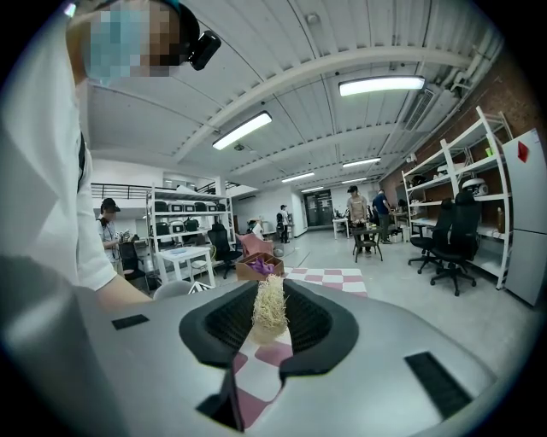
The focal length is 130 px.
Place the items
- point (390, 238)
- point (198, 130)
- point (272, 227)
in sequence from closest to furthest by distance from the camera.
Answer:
1. point (198, 130)
2. point (390, 238)
3. point (272, 227)

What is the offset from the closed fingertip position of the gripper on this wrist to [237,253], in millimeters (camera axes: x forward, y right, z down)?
(2693, -784, 776)

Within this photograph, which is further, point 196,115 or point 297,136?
point 297,136

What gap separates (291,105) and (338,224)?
5731 millimetres

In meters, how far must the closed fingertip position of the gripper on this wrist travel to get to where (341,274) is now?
0.591

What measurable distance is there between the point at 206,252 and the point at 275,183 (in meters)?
4.135

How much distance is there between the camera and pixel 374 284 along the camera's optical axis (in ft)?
4.759

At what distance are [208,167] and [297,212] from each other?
3.946 m

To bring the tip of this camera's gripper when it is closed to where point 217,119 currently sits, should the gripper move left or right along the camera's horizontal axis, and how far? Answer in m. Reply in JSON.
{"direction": "left", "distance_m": 0.867}

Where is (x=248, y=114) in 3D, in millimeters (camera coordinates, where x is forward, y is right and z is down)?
(1876, -414, -1766)

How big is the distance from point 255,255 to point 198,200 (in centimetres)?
345.2

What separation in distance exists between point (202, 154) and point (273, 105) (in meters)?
2.140

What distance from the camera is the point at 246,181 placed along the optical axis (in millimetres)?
5007

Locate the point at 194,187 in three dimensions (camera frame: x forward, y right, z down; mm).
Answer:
(7986, -5346, -2008)

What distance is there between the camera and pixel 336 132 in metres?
2.538

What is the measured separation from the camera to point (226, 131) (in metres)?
2.197

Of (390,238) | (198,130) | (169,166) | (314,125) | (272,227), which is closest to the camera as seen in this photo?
(198,130)

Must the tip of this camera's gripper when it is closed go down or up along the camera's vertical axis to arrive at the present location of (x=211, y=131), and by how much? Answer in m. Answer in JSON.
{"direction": "up", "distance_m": 1.531}

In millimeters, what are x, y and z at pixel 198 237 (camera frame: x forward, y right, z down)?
(3434, -2137, 620)

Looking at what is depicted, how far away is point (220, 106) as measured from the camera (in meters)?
1.578

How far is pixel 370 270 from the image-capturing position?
1869 mm

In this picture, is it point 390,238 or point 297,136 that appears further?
point 390,238

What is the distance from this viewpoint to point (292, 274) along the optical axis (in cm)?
63.8

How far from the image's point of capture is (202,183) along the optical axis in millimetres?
7841

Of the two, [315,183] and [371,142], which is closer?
[371,142]

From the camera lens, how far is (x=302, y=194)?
238.19 inches

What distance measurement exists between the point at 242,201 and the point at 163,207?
3795 mm
